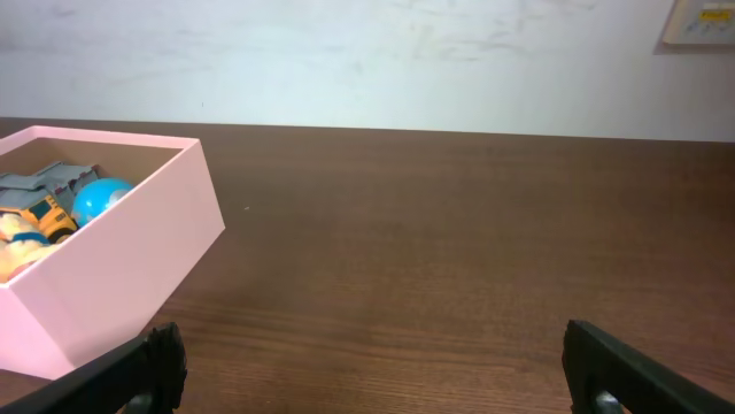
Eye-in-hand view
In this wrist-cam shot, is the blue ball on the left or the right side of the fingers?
left

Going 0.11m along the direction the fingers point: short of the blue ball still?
Yes

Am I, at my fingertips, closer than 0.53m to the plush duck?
Yes

